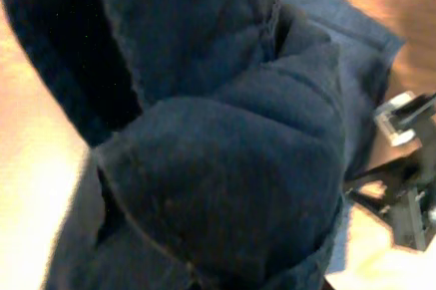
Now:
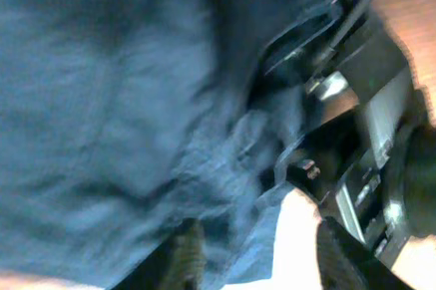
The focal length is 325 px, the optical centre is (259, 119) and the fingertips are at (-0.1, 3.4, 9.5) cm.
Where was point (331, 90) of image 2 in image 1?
[403, 140]
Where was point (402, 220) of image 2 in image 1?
out of view
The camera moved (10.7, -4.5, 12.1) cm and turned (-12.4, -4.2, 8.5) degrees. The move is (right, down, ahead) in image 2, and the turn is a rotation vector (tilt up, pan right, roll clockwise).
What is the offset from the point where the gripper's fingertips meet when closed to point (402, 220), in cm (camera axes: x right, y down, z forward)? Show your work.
Same point in image 1: out of view, so can't triangulate
Estimated depth ≈ 15.2 cm
Right of the camera = (x - centre x) × depth / focal length = (402 - 259) × 15.2 / 325 = 6.7 cm
Down from the camera = (y - centre y) × depth / focal length = (220 - 119) × 15.2 / 325 = 4.7 cm
From the fingertips = (right, down, depth) - fingertips = (6.7, 4.7, 15.2) - (-0.1, 3.4, 9.5) = (6.8, 1.3, 5.7) cm
Between the fingers? no
